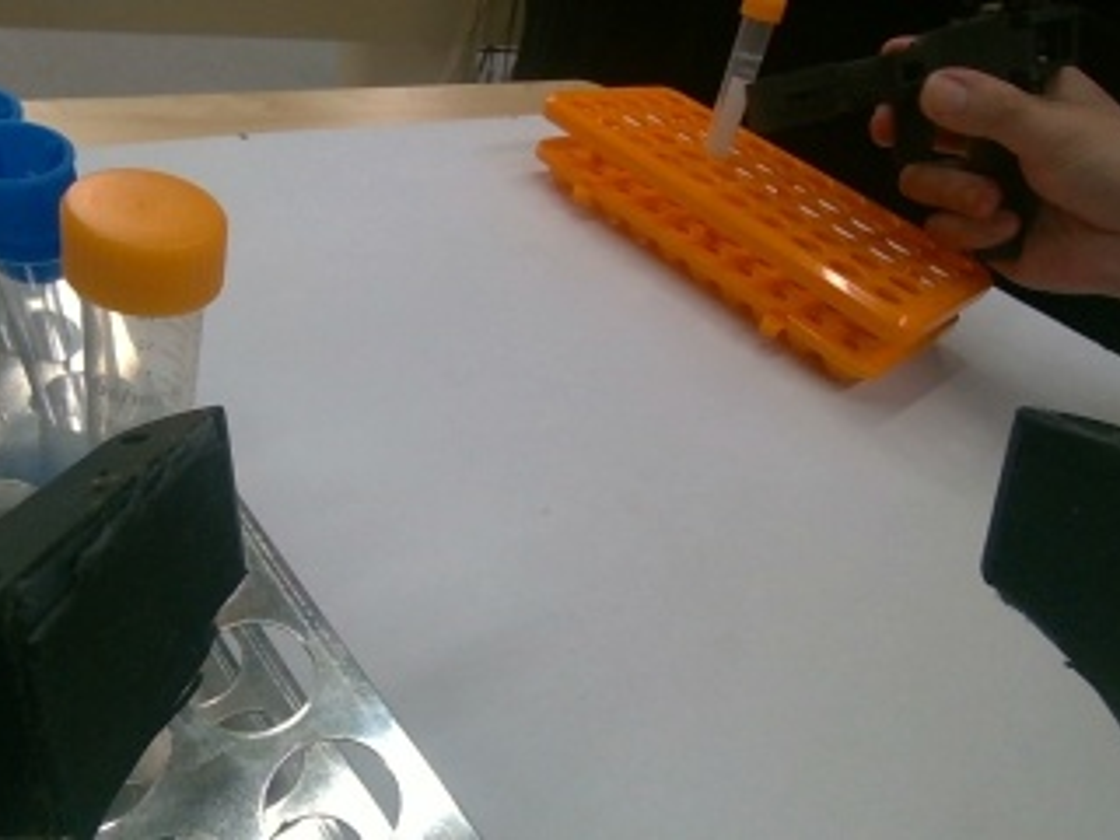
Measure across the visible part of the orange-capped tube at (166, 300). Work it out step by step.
True size ≈ 1.7 cm
Opposite edges: (85, 308), (214, 296)
Apparent size = √((214 − 85)² + (308 − 296)²) = 130 px
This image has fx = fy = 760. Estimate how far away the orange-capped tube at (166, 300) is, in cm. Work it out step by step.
Distance = focal length × true size ÷ apparent size = 760 × 1.7 ÷ 130 = 9.9 cm
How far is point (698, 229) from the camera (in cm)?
41.0
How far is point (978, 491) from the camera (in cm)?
33.6
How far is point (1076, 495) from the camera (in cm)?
8.0
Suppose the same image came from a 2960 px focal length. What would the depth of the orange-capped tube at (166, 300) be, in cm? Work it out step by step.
Distance = focal length × true size ÷ apparent size = 2960 × 1.7 ÷ 130 = 38.7 cm
